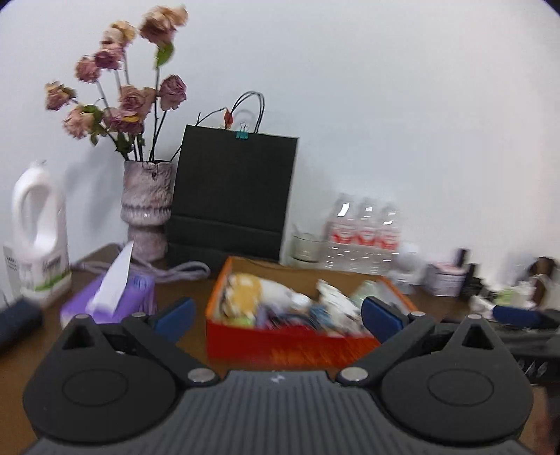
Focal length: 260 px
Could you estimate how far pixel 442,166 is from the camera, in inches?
24.3 inches
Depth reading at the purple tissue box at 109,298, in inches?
10.3 inches
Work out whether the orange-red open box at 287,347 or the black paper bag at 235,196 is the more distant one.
The black paper bag
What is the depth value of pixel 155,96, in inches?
16.7 inches
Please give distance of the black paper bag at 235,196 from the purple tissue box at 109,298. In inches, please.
13.2 inches
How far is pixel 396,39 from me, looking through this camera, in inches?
20.7 inches
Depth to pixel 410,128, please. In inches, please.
23.4 inches
